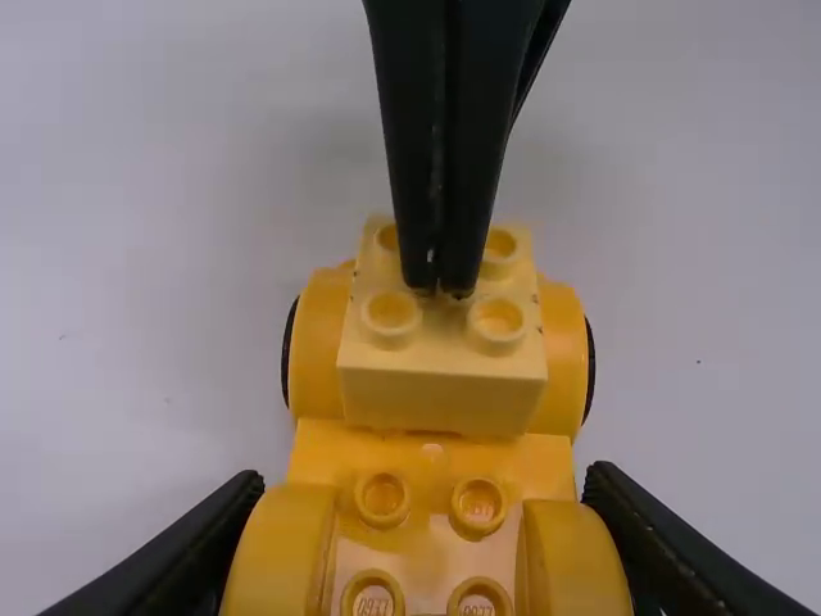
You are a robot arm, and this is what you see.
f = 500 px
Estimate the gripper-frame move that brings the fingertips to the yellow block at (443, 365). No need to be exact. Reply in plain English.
0.00 m right, 0.03 m up and 0.00 m back from the fingertips.

